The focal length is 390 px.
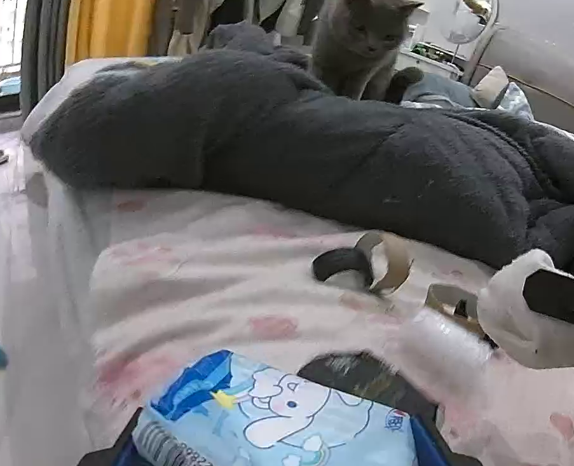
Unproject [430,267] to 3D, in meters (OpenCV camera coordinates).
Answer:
(0.141, 0.030, 0.366)

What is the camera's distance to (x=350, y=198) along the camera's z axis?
0.384 m

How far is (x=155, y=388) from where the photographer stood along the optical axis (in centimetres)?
18.9

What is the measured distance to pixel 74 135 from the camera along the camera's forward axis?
294 mm

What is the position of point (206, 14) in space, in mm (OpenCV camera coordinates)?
(-350, -1022, 1574)

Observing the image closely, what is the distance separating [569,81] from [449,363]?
204.0cm

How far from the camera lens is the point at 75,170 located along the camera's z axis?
317 millimetres

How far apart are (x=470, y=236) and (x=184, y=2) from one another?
1661 millimetres

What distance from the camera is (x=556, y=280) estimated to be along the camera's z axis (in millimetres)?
135

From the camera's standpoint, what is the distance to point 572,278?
0.435ft

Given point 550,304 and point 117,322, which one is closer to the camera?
point 550,304

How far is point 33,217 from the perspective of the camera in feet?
3.338

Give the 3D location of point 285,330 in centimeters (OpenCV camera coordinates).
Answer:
(-0.1, 5.8, 22.7)

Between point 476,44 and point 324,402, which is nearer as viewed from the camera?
point 324,402

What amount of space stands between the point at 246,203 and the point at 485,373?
252 millimetres

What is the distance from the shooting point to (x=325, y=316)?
0.816ft

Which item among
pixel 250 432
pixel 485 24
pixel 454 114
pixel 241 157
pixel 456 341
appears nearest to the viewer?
pixel 250 432

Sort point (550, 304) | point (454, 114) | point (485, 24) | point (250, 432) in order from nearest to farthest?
1. point (250, 432)
2. point (550, 304)
3. point (454, 114)
4. point (485, 24)

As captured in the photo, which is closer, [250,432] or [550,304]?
[250,432]

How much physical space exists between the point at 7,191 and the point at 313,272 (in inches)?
51.39

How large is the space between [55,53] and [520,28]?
2373 millimetres

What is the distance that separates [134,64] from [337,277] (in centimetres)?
38.6

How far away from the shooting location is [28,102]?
4.855 ft
